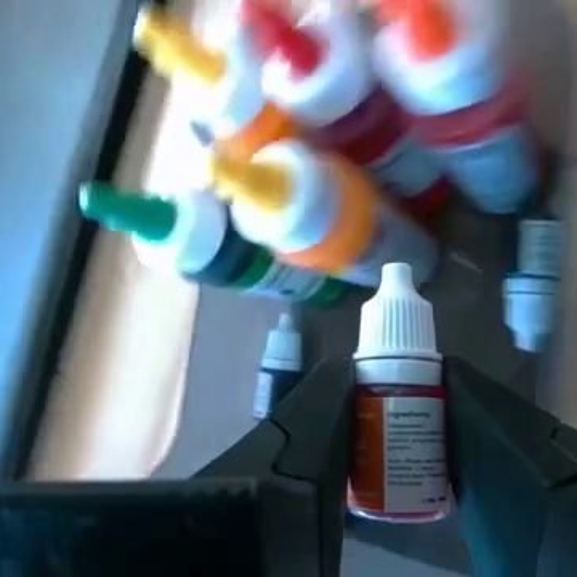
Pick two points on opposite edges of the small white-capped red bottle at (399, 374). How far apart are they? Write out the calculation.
True size ≈ 4.9 cm
Opposite edges: (399, 263), (399, 521)
Size in pixels = 521 - 263 = 258 px
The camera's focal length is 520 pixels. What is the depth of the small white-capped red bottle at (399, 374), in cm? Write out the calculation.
Distance = focal length · true size / size in pixels = 520 · 4.9 / 258 = 9.9 cm
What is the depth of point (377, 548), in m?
0.216
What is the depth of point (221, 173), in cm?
12.5
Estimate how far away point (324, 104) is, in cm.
14.5
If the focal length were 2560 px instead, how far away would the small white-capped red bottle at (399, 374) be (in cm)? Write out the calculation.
Distance = focal length · true size / size in pixels = 2560 · 4.9 / 258 = 48.6 cm
